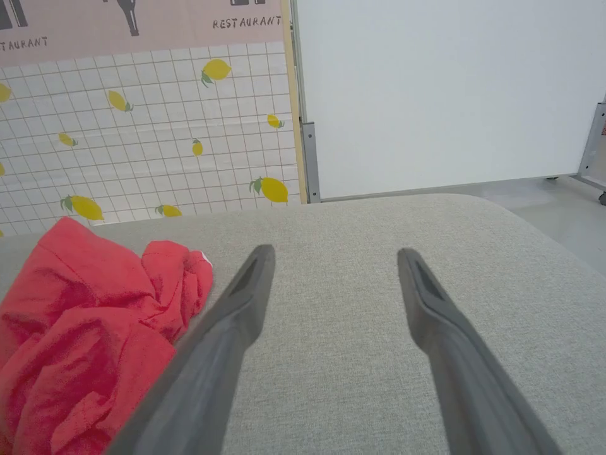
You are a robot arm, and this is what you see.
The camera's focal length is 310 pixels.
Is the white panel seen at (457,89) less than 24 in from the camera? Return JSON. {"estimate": false}
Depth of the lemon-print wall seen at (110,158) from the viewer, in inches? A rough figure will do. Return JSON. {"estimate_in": 37}
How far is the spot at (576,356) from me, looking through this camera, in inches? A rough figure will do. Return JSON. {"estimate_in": 8}
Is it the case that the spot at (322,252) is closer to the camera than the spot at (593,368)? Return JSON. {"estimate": false}
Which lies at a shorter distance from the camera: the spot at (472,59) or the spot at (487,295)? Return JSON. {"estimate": "spot at (487,295)"}
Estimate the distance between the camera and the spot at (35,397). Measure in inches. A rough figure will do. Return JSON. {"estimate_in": 7}
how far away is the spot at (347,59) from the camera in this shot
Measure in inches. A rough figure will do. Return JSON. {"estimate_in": 37}
